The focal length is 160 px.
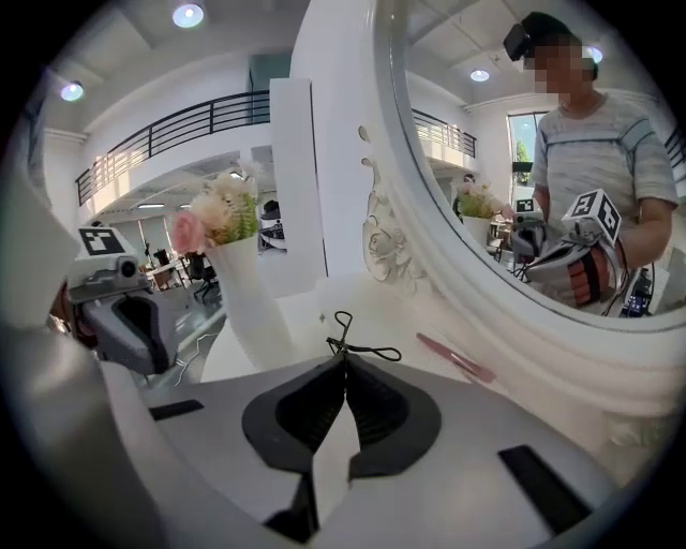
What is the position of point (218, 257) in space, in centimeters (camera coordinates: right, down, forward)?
(-16.0, -2.2, 17.0)

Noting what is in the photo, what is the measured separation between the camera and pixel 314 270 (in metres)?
1.120

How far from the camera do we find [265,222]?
2.197 m

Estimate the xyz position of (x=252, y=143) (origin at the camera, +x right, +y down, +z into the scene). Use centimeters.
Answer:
(-174.9, -247.5, 226.0)

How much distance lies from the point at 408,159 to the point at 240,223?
0.248 metres

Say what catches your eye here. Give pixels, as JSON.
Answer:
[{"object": "black eyelash curler", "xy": [339, 344]}]

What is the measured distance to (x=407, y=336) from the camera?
215 millimetres

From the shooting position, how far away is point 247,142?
2219 mm

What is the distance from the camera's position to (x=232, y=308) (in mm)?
200

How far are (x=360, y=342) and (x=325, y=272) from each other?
0.957 meters

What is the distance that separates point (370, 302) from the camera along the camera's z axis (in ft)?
0.967

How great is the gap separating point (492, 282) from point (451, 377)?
4.48 inches

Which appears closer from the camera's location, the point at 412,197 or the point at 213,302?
the point at 412,197

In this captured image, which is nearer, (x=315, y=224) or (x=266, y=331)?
(x=266, y=331)

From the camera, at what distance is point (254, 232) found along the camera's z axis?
19.9cm

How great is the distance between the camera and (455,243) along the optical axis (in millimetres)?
166

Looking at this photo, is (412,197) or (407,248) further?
(407,248)

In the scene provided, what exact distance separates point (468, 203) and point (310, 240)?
895mm
